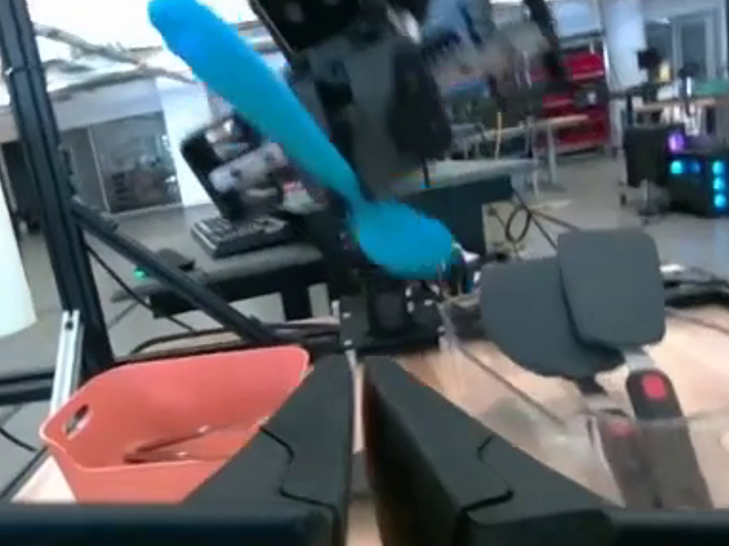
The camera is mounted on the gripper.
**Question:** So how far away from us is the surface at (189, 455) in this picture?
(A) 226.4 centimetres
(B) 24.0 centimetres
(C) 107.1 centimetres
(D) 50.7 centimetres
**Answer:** D

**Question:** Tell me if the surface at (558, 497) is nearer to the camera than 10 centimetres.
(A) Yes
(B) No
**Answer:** A

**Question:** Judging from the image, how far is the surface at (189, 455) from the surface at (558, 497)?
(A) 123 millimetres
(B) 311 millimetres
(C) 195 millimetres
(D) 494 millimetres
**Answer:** D

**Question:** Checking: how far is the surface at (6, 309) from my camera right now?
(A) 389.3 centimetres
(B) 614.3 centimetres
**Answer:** A

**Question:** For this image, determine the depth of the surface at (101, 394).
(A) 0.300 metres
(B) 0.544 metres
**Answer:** B

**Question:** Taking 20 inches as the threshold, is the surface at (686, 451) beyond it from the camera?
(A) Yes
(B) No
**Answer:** B

